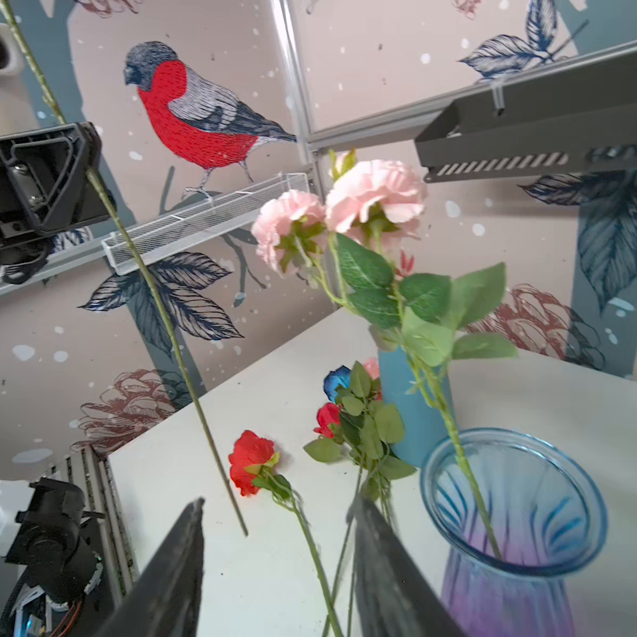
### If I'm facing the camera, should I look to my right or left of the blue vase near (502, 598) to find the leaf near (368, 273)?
right

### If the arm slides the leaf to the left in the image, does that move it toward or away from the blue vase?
away from

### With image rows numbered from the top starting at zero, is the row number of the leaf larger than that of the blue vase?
no

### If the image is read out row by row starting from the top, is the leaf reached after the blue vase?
no

